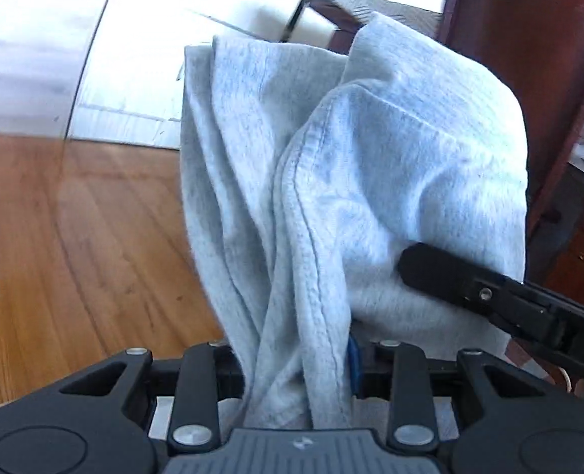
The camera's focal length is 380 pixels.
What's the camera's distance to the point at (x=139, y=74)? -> about 111.0 cm
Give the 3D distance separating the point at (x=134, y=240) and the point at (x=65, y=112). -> about 59.3 cm
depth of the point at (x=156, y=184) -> about 113.6 cm
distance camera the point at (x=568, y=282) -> about 65.6 cm
